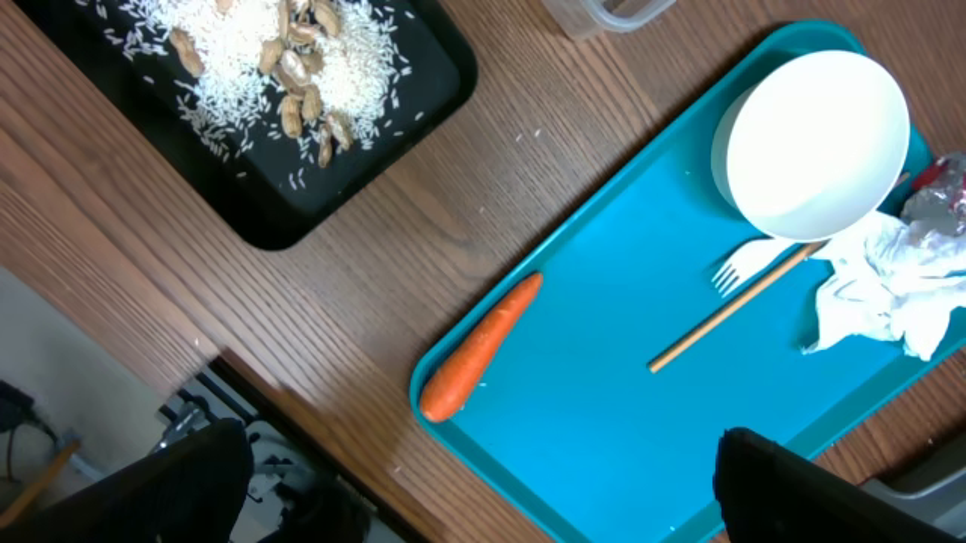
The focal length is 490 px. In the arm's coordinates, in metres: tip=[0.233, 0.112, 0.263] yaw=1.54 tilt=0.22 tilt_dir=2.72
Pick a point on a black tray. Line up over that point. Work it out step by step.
Black tray: pixel (273, 211)
Spot straight below the gripper: (453, 225)
Error right in the picture: about -0.125 m
Error up in the picture: about 0.010 m
Picture right, in the arm's axes = (cos(yaw), sin(yaw)) = (cos(1.54), sin(1.54)) = (0.031, 1.000)
Picture up, in the arm's axes = (-sin(yaw), cos(yaw)) = (-1.000, 0.031)
Move = error right * picture right + error up * picture up = -0.125 * (0.031, 1.000) + 0.010 * (-1.000, 0.031) = (-0.014, -0.125) m
Target = tip + move = (0.233, 0.112) + (-0.014, -0.125) = (0.219, -0.013) m
Length of the move = sqrt((-0.014)^2 + (-0.125)^2) = 0.126 m
Lined up already (within 0.02 m)? 0.126 >= 0.02, so no
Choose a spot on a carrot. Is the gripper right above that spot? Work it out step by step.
Carrot: pixel (447, 391)
Spot straight below the gripper: (453, 225)
Error right in the picture: about -0.004 m
Error up in the picture: about -0.118 m
Picture right, in the arm's axes = (cos(yaw), sin(yaw)) = (cos(1.54), sin(1.54)) = (0.031, 1.000)
Picture up, in the arm's axes = (-sin(yaw), cos(yaw)) = (-1.000, 0.031)
Move = error right * picture right + error up * picture up = -0.004 * (0.031, 1.000) + (-0.118) * (-1.000, 0.031) = (0.118, -0.008) m
Target = tip + move = (0.233, 0.112) + (0.118, -0.008) = (0.351, 0.104) m
Length of the move = sqrt(0.118^2 + (-0.008)^2) = 0.118 m
Lined up (within 0.02 m)? 0.118 >= 0.02, so no
